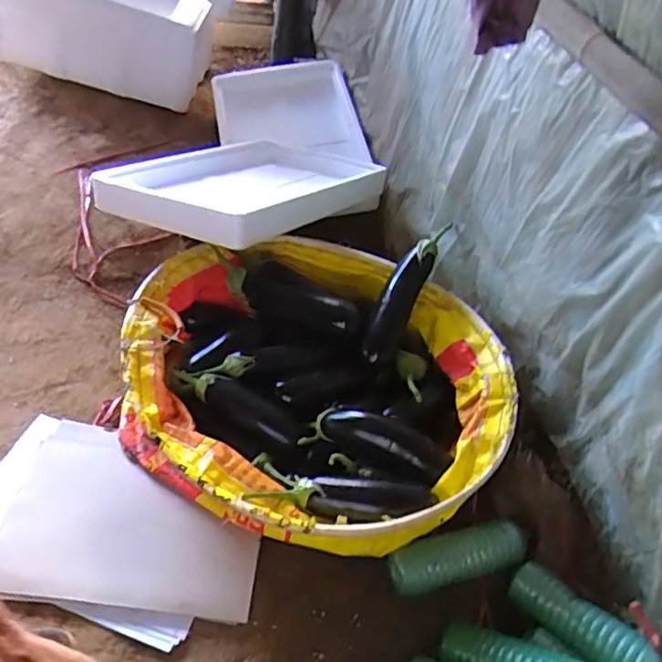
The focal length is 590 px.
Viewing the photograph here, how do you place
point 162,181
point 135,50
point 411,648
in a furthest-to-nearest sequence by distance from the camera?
point 135,50 > point 162,181 > point 411,648

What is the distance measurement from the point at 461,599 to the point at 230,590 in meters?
0.352

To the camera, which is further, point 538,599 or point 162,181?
point 162,181

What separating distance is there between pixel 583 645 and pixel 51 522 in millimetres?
779

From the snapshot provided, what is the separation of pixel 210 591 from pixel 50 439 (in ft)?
1.225

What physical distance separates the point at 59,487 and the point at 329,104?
109.5cm

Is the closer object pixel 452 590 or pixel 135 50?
pixel 452 590

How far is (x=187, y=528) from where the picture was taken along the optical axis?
2.910ft

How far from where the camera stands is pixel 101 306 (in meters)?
1.205

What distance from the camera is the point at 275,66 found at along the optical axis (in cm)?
161.1

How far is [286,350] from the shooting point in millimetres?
1062

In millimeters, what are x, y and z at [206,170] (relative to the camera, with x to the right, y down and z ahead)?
(-255, -330, 1217)

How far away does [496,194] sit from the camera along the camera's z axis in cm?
104.8

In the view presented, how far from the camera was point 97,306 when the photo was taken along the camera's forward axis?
47.31 inches

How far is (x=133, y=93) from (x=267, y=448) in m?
0.995

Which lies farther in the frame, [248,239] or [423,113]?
[423,113]

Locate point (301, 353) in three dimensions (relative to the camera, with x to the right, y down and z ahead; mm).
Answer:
(-53, 40, 1060)

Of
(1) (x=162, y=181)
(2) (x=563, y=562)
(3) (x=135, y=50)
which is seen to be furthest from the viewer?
(3) (x=135, y=50)

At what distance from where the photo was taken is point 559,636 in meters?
0.849

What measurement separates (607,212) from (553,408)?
0.351 m

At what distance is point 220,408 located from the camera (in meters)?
0.960

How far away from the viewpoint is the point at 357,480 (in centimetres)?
86.4

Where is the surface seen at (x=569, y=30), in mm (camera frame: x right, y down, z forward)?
(318, -401, 790)
